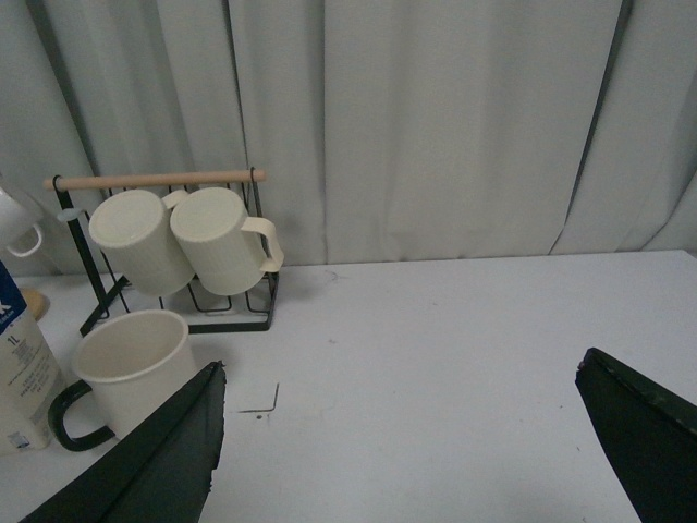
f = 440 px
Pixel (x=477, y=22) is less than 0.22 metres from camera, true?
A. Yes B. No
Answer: B
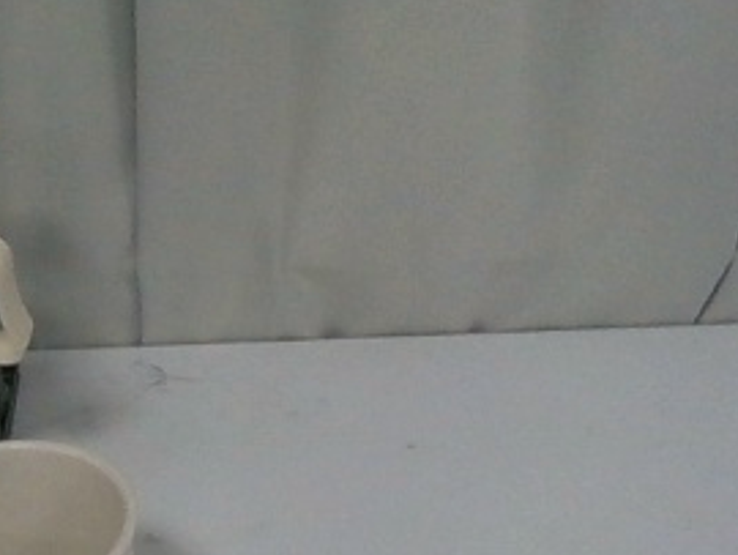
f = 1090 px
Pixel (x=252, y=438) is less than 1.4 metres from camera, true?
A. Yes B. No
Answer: A
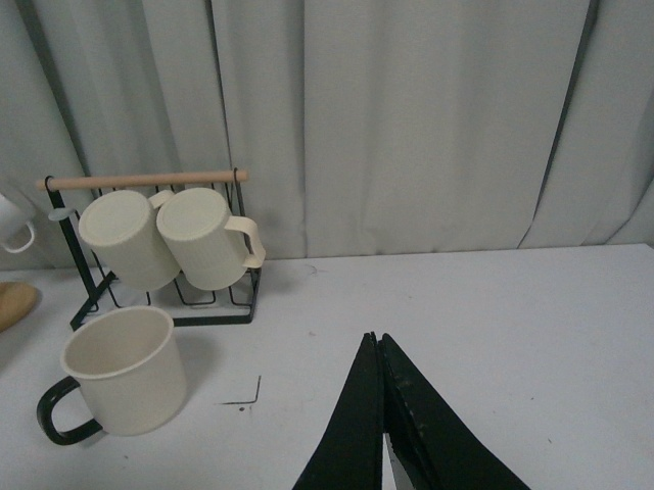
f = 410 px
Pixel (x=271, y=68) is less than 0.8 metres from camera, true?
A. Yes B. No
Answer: A
